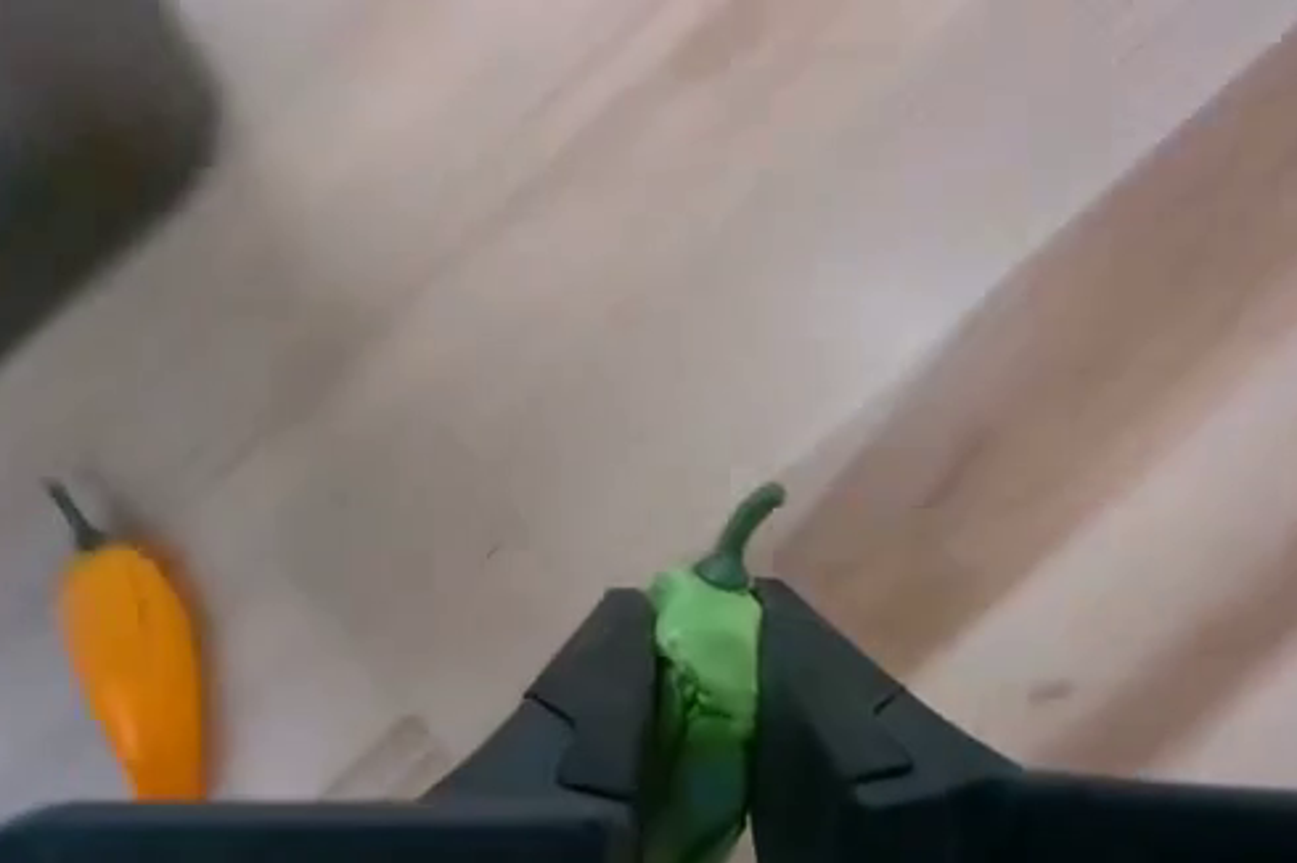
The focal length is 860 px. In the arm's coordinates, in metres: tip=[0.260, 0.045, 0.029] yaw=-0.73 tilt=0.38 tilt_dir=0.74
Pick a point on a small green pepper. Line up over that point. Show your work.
Small green pepper: at (702, 671)
Spot straight below the gripper: (654, 595)
Error right in the picture ≈ -0.002 m
Error up in the picture ≈ -0.001 m
Picture right, in the arm's axes = (cos(yaw), sin(yaw)) = (cos(-0.73), sin(-0.73)) = (0.745, -0.667)
Picture up, in the arm's axes = (-sin(yaw), cos(yaw)) = (0.667, 0.745)
Move = error right × picture right + error up × picture up = -0.002 × (0.745, -0.667) + (-0.001) × (0.667, 0.745) = (-0.002, 0.001) m
Goal = tip + move = (0.260, 0.045) + (-0.002, 0.001) = (0.258, 0.046) m
Distance to move = √((-0.002)² + 0.001²) = 0.002 m
Lined up before the move (within 0.02 m)? 0.002 < 0.02, so yes
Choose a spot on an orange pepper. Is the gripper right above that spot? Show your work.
Orange pepper: at (133, 660)
Spot straight below the gripper: (654, 595)
Error right in the picture ≈ -0.088 m
Error up in the picture ≈ -0.009 m
Picture right, in the arm's axes = (cos(yaw), sin(yaw)) = (cos(-0.73), sin(-0.73)) = (0.745, -0.667)
Picture up, in the arm's axes = (-sin(yaw), cos(yaw)) = (0.667, 0.745)
Move = error right × picture right + error up × picture up = -0.088 × (0.745, -0.667) + (-0.009) × (0.667, 0.745) = (-0.072, 0.052) m
Goal = tip + move = (0.260, 0.045) + (-0.072, 0.052) = (0.188, 0.097) m
Distance to move = √((-0.072)² + 0.052²) = 0.089 m
Lined up (within 0.02 m)? 0.089 ≥ 0.02, so no
